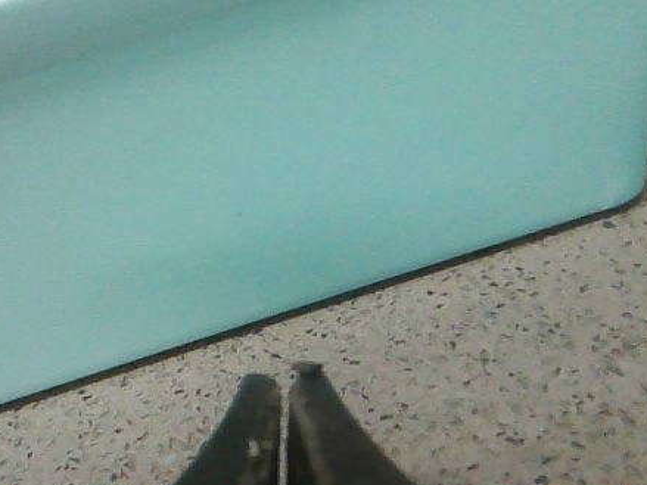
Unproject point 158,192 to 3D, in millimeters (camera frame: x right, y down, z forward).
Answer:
(-39, -12, 168)

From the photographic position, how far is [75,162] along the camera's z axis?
0.520 feet

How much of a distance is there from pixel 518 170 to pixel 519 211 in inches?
0.54

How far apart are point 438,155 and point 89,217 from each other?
0.282 feet

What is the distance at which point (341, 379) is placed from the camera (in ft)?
0.602

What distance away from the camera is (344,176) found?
7.04 inches

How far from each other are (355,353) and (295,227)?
0.037 meters

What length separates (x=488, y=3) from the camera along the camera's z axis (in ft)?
0.536

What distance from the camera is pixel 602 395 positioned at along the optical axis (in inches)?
6.55

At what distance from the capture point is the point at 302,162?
0.569 feet

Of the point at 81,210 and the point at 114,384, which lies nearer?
the point at 81,210

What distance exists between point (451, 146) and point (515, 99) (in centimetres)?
1.8

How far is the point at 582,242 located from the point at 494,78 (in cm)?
6.0

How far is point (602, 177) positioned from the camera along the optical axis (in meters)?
0.202

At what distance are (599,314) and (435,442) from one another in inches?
2.17

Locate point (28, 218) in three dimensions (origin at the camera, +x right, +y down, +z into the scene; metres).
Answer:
(-0.068, -0.005, 0.164)

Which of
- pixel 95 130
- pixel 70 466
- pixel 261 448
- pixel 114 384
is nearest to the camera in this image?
pixel 261 448

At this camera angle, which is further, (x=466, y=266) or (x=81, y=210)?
(x=466, y=266)

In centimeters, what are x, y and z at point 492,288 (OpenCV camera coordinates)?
(4.6, 1.2, 20.0)

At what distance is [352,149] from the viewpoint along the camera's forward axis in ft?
0.574

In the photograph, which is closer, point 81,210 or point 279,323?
point 81,210

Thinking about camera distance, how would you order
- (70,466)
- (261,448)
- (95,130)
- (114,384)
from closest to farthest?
1. (261,448)
2. (95,130)
3. (70,466)
4. (114,384)

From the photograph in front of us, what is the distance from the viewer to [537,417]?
0.541 feet
